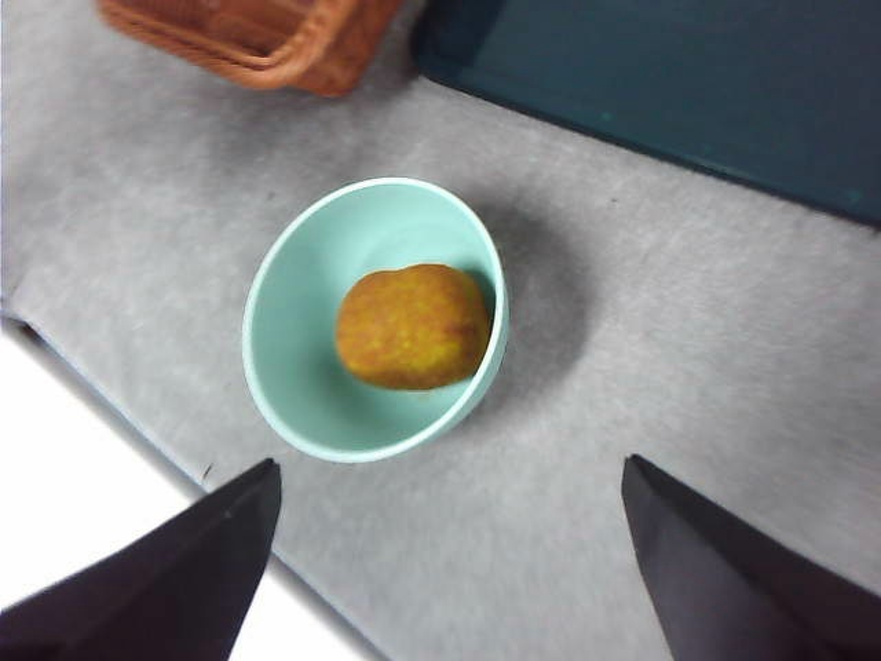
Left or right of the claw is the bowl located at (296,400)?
left
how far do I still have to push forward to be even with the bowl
about 146 mm
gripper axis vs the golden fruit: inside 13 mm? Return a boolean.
false
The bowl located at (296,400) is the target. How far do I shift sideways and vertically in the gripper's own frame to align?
left by 71 mm, then down by 59 mm
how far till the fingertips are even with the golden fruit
about 135 mm
